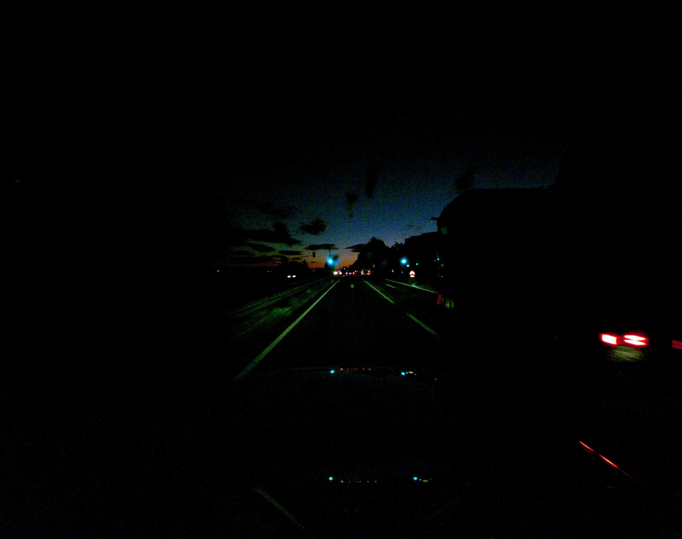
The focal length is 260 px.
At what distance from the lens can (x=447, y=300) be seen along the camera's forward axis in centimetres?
771

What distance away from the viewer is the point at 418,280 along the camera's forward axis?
31076 mm

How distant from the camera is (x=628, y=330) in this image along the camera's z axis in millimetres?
2615

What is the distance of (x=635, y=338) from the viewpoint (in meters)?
2.57

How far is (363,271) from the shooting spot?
63.9 metres

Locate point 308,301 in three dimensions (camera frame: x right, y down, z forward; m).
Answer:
(-1.80, 1.57, 12.24)

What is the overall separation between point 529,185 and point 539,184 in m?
0.25

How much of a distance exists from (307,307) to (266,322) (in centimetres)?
373

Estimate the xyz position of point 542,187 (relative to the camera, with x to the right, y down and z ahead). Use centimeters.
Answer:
(461, -187, 598)

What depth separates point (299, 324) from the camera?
712 centimetres

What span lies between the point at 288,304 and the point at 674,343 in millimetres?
9100

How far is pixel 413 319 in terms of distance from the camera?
763 cm

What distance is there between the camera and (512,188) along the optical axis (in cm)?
598

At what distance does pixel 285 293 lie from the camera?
10.6m

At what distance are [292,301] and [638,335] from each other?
9145mm

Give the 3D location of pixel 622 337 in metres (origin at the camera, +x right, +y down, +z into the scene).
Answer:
(2.91, 0.72, 2.68)
